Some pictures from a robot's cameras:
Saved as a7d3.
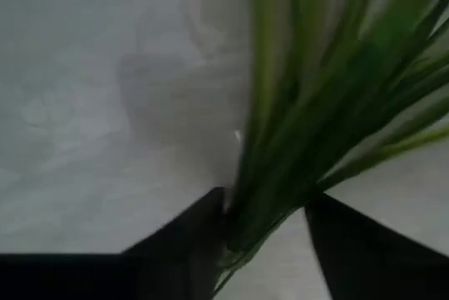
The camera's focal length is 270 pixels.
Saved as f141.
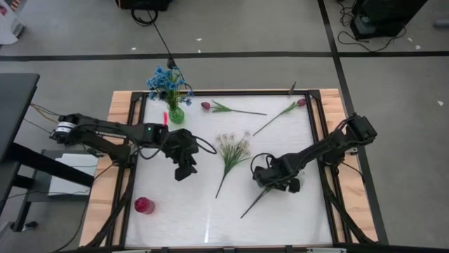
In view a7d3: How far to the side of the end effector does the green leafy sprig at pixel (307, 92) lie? 0.4 in right
